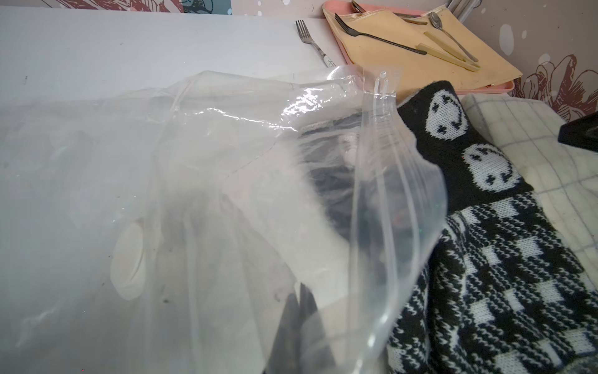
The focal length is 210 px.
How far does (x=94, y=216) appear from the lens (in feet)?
0.649

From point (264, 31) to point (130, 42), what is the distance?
0.215 meters

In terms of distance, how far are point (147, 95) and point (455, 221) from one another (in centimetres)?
38.7

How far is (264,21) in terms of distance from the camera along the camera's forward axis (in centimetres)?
40.4

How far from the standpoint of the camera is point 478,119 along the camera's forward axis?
30.5 cm

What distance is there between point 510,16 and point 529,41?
0.238 ft

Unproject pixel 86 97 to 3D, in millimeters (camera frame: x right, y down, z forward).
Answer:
(-260, -99, 258)

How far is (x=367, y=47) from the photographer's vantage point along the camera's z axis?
41.9 cm

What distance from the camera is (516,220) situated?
0.724ft

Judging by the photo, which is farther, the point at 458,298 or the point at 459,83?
the point at 459,83

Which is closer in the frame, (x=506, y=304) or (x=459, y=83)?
(x=506, y=304)

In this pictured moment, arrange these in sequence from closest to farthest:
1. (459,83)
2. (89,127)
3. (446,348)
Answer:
(446,348), (89,127), (459,83)

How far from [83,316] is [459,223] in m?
0.341

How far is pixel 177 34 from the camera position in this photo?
343 millimetres

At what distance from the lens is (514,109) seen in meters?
0.323

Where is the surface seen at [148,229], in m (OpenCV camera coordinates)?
(-0.143, 0.041, 0.201)

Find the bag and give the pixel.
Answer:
(226,161)

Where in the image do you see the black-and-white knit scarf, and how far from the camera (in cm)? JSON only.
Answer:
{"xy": [501, 259], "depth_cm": 21.3}

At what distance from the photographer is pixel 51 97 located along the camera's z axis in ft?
0.816
